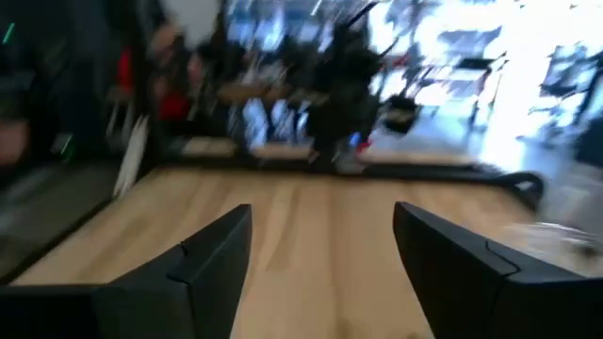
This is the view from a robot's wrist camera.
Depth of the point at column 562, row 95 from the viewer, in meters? 3.487 m.
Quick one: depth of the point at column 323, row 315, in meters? 0.320 m.
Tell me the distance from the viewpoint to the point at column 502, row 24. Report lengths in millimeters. 3873 mm.
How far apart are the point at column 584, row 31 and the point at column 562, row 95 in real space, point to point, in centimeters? 84.9 cm.
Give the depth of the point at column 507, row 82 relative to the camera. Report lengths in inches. 157.1 in.
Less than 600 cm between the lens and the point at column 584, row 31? Yes.
